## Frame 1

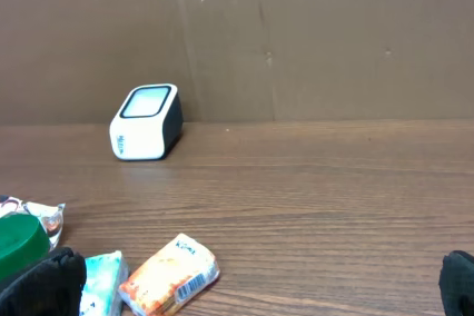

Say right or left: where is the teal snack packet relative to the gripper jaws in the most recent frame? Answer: left
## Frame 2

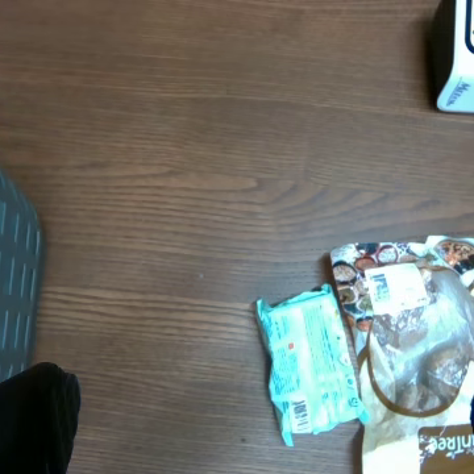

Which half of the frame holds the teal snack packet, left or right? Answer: right
